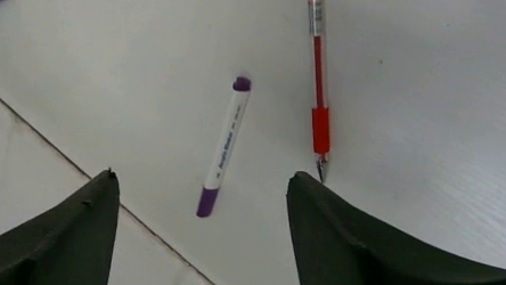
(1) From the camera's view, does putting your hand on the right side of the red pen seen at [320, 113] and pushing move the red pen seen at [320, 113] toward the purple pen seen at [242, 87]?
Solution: yes
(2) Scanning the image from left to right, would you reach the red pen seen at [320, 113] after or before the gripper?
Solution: after
